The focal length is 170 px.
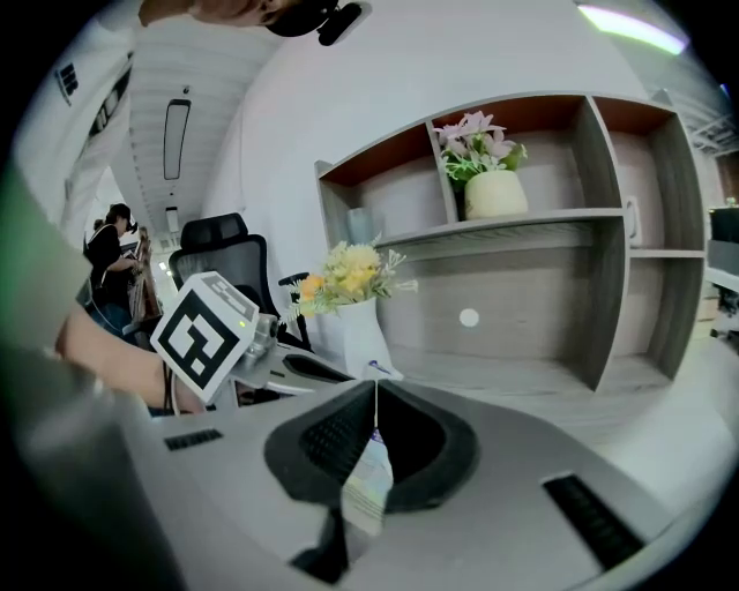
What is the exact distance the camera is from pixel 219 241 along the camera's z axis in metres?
0.735

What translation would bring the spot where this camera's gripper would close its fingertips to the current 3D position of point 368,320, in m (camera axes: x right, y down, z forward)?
(-0.002, -0.009, 0.186)

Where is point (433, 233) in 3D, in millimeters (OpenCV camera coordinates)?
(107, -110, 296)

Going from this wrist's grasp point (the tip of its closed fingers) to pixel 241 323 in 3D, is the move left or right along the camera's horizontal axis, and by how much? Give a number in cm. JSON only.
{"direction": "left", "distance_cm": 8.2}

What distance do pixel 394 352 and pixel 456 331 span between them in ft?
0.671

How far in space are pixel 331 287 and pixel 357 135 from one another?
515 millimetres

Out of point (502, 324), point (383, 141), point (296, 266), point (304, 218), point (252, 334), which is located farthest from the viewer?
point (296, 266)

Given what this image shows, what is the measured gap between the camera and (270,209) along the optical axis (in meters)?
0.804

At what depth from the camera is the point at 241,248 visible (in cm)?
80.1

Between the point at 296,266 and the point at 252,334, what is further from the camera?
the point at 296,266

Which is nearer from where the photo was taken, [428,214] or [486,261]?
[486,261]

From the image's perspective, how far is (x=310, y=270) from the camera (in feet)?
2.382

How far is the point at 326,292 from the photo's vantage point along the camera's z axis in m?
0.279

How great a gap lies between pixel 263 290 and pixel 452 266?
2.879 ft

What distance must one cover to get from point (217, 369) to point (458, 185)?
0.420 m

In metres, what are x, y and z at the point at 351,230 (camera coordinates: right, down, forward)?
(-0.064, -0.180, 0.469)

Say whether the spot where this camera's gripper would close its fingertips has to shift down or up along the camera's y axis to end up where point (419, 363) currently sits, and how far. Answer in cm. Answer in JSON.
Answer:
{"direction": "down", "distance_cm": 13.8}

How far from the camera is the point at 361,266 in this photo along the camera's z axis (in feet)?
0.898

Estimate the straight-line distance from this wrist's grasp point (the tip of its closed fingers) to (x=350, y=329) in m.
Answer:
0.188

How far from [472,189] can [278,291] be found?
102.5 centimetres

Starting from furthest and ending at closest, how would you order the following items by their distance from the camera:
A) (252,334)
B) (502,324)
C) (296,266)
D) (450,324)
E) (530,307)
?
(296,266) > (450,324) > (502,324) > (530,307) > (252,334)

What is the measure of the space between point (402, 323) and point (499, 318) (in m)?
0.275

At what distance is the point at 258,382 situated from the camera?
101 millimetres

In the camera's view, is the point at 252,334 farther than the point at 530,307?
No

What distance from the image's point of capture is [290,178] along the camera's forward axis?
65.8 cm

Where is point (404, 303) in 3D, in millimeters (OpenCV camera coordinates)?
(91, 25, 514)

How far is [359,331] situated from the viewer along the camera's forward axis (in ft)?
0.956
